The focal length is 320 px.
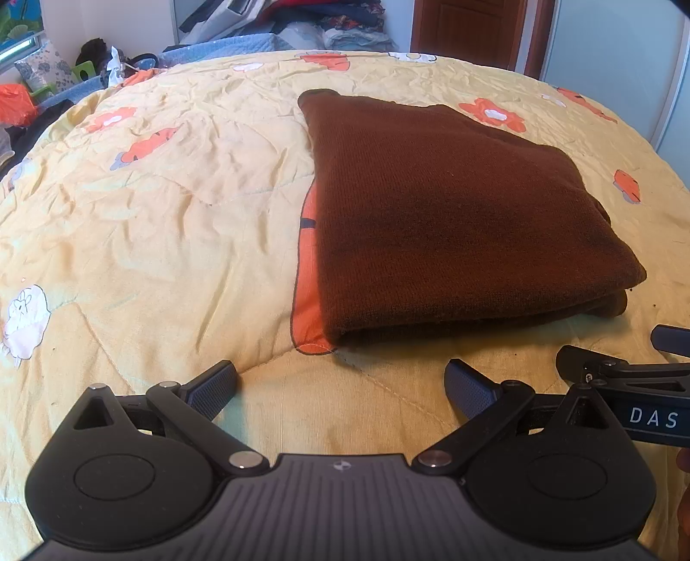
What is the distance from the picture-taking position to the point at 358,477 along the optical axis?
2.19 inches

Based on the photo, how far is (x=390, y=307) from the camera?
0.460 feet

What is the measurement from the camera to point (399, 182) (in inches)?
6.88

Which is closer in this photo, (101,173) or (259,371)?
(259,371)

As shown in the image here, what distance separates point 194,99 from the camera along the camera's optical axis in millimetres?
369

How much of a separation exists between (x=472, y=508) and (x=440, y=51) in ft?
8.854

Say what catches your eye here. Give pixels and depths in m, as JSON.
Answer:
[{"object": "yellow quilt", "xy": [172, 207], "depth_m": 0.223}, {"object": "brown knitted garment", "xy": [448, 215], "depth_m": 0.163}]

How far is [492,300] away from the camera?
0.140m

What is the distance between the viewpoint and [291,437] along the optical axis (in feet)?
0.428

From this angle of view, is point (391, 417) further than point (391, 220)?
No

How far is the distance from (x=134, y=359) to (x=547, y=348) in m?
0.229

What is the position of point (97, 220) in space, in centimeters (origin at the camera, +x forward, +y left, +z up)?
(21.6, 21.2, 5.9)

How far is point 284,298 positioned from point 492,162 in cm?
15.9

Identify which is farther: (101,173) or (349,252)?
(101,173)

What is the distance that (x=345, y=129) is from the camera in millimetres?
221

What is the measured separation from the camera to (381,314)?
14.0 centimetres

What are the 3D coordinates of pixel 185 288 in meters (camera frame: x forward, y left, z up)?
(0.178, 0.094, 0.000)

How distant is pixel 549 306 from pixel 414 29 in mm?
2546
